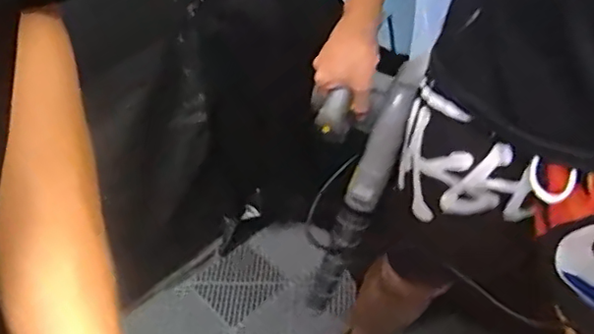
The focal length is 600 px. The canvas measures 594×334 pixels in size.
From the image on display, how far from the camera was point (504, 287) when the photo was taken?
780mm

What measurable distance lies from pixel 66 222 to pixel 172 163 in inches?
41.93

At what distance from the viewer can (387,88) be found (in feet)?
2.74

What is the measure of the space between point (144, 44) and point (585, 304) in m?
0.95

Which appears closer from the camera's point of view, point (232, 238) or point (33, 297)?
point (33, 297)

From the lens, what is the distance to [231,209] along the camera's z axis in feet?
5.40

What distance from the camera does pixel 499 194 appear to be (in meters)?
0.67

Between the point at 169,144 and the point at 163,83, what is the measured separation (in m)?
0.14

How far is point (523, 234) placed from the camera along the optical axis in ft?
2.32

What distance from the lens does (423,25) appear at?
90.7cm

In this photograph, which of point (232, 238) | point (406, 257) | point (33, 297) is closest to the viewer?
point (33, 297)

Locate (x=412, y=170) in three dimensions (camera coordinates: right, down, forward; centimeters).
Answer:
(14.5, 0.4, 74.9)

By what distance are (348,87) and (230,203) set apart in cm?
94.1

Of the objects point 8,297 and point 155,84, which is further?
point 155,84

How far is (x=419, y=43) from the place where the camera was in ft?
3.08

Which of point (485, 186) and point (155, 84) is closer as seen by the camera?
point (485, 186)

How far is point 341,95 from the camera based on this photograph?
774mm

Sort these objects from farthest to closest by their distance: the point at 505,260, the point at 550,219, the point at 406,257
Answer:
1. the point at 406,257
2. the point at 505,260
3. the point at 550,219

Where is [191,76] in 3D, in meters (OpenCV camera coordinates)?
(-0.226, -0.195, 1.275)

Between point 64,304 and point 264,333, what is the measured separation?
3.810 feet

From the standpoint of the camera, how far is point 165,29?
48.11 inches

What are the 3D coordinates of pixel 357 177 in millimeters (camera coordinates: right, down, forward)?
(86, 15, 845)

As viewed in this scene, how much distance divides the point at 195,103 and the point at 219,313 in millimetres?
535
